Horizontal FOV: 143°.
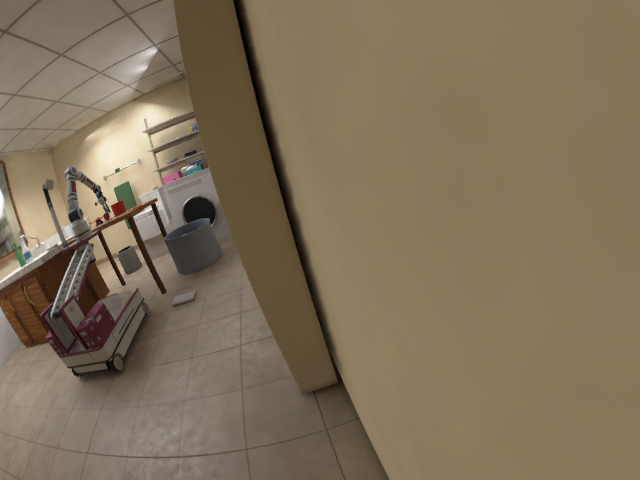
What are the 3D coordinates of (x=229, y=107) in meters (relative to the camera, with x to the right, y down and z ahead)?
(-0.223, -0.327, 0.550)

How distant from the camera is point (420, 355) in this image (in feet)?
0.486

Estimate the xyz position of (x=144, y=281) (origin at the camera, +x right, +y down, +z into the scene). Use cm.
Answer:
(-202.9, 48.0, 246.5)

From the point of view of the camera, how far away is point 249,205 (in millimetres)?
646

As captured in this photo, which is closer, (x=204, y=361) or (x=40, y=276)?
(x=204, y=361)

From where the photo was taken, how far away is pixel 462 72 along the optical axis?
0.182ft

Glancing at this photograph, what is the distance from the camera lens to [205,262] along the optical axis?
2.389m

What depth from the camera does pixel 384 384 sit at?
0.879 feet

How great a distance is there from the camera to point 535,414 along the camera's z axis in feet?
0.174

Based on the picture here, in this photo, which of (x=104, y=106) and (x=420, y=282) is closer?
(x=420, y=282)

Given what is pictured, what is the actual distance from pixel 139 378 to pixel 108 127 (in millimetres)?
4382

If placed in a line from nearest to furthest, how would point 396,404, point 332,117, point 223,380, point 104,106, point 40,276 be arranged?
point 332,117 → point 396,404 → point 223,380 → point 40,276 → point 104,106

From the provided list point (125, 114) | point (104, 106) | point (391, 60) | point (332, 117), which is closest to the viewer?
point (391, 60)

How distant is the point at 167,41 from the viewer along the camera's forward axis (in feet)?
6.449

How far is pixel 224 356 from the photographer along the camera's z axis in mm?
1232

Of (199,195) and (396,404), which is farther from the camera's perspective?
(199,195)

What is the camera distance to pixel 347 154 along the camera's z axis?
17.1cm

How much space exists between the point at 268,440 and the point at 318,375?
13.27 inches

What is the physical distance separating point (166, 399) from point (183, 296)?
1.037 m

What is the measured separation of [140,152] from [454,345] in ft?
16.054

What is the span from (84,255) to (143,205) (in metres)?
0.833

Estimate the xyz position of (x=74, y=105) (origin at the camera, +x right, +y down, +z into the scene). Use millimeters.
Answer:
(-3496, -1915, 2081)

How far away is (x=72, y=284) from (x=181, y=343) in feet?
2.866
